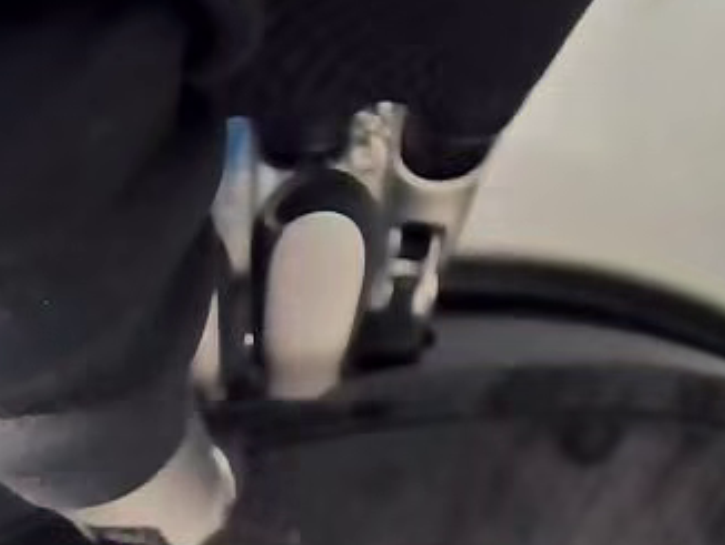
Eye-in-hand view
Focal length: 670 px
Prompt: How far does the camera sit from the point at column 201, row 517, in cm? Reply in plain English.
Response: The depth of the point at column 201, row 517 is 11.6 cm.

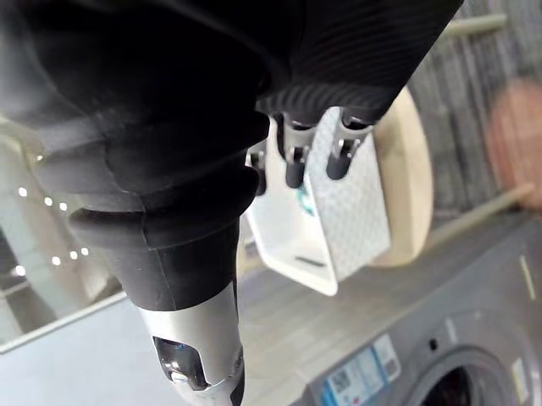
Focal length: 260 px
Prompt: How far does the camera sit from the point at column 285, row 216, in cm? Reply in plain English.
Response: The depth of the point at column 285, row 216 is 61.6 cm.

